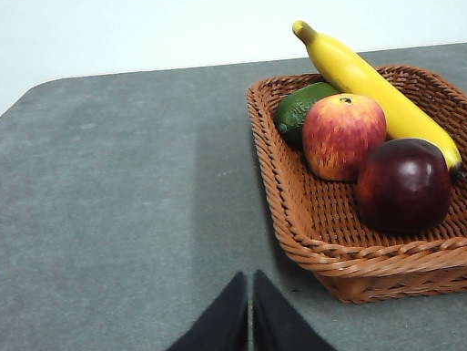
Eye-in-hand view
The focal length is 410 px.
Given the glossy dark maroon plum near <404, 185> and the long yellow banana near <375, 87>, return the one farther from the camera.
A) the glossy dark maroon plum B) the long yellow banana
B)
How far into the scene is the red-orange apple-like fruit near <343, 135>, counting from the camera?
A) 67.7 centimeters B) 32.3 centimeters
B)
Grasp planning: width of the glossy dark maroon plum near <404, 185>?
A) 11.2 centimeters B) 6.1 centimeters C) 20.4 centimeters D) 3.3 centimeters
B)
